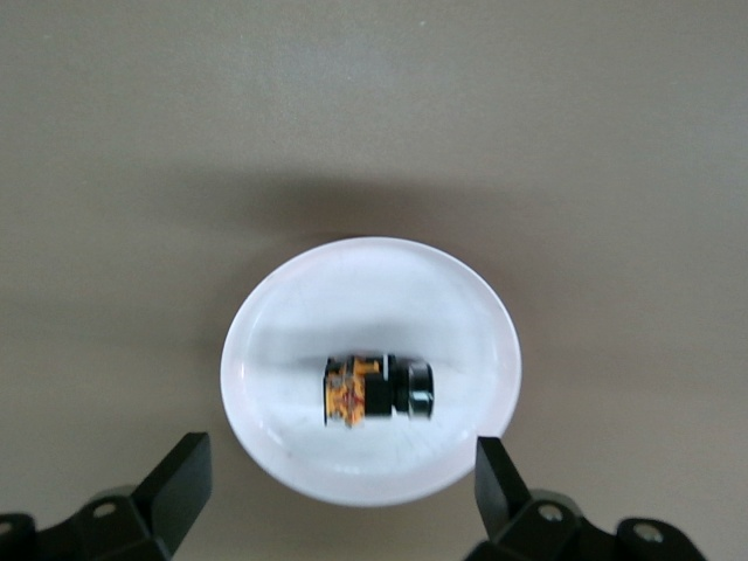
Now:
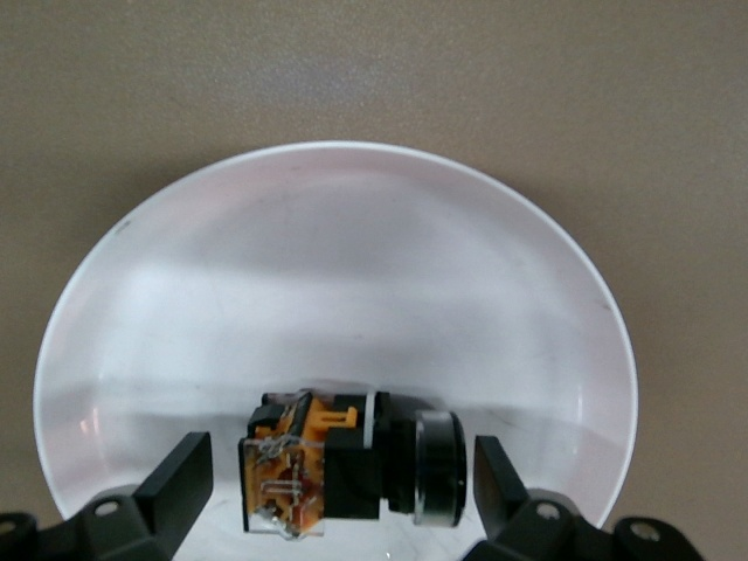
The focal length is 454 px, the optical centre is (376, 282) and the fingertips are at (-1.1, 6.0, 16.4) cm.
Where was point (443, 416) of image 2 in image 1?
[422, 366]
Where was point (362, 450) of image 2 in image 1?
[383, 381]
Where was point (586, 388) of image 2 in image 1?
[497, 349]
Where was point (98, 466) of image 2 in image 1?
[244, 396]
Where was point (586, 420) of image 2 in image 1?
[498, 365]
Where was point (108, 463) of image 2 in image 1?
[248, 394]
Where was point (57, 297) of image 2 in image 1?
[233, 316]
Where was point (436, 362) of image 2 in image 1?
[418, 337]
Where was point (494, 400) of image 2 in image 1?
[450, 357]
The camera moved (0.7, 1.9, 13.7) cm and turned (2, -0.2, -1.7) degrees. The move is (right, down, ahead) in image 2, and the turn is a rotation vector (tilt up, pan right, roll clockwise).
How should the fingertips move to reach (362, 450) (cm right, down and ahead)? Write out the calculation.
Match in image 1: (383, 381)
Lens distortion: small
With the camera's turn undone = (383, 381) rotated by (-2, 0.2, 1.7) degrees = (381, 398)
Parallax in y = 398 - 450 = -52 px
Pixels from centre = 398 - 282 = 116 px
Depth = (focal length * move down - pixels from centre * move ahead) / parallax = (454 * 1.9 - 116 * 13.7) / (-52) = (862.6 - 1589.2) / (-52) = -726.6 / (-52) = 14.0 cm
Right of the camera = (x - centre x) * depth / focal length = (362 - 376) * 14.0 / 454 = -0.4 cm
Down from the camera = (y - centre y) * depth / focal length = (450 - 282) * 14.0 / 454 = 5.2 cm
Offset = (right, down, depth) - fingertips = (-0.4, 5.2, 14.0) - (-1.1, 6.0, 16.4) = (0.7, -0.8, -2.4) cm
If I closed now, would that point be between the fingertips? maybe
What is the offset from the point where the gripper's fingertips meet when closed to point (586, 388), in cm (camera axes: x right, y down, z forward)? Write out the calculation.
Match in image 1: (497, 349)
Lens distortion: small
With the camera's turn undone = (497, 349) rotated by (-2, 0.2, 1.7) degrees = (497, 369)
Parallax in x = 497 - 586 = -89 px
Pixels from centre = 497 - 376 = 121 px
Depth = (focal length * move right - pixels from centre * move ahead) / parallax = (454 * 0.7 - 121 * 13.7) / (-89) = (317.8 - 1657.7) / (-89) = -1339.9 / (-89) = 15.1 cm
Right of the camera = (x - centre x) * depth / focal length = (586 - 376) * 15.1 / 454 = 7.0 cm
Down from the camera = (y - centre y) * depth / focal length = (388 - 282) * 15.1 / 454 = 3.5 cm
Offset = (right, down, depth) - fingertips = (7.0, 3.5, 15.1) - (-1.1, 6.0, 16.4) = (8.1, -2.5, -1.3) cm
If I closed now, would that point be between the fingertips? no
